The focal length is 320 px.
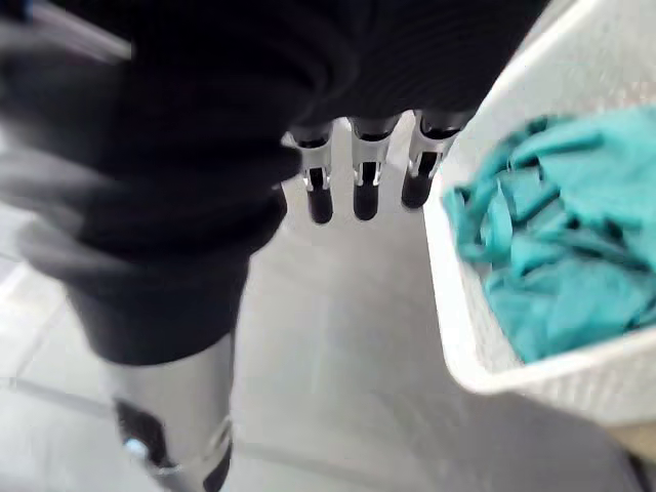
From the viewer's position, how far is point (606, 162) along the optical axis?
0.251 m

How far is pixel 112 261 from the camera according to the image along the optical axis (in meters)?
0.059

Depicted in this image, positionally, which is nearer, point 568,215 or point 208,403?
point 208,403

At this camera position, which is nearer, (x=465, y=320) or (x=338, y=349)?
(x=465, y=320)

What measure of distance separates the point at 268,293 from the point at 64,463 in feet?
0.923

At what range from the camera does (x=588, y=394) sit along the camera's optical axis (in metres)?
0.221

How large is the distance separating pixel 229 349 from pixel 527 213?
29.5cm

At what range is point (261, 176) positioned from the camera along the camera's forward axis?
0.209ft

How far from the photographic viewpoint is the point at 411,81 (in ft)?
0.258

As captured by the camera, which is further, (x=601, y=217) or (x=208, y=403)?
(x=601, y=217)

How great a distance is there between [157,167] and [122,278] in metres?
0.022

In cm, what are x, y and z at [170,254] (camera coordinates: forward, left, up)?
(6.2, 2.7, 0.1)

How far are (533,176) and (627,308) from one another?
0.437 ft

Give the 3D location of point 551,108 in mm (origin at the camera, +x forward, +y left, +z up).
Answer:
(338, -250, 160)

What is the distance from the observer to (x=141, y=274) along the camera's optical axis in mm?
61

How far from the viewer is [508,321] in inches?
10.79

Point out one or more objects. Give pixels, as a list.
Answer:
- teal cloth [564,268]

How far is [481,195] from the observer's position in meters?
0.326
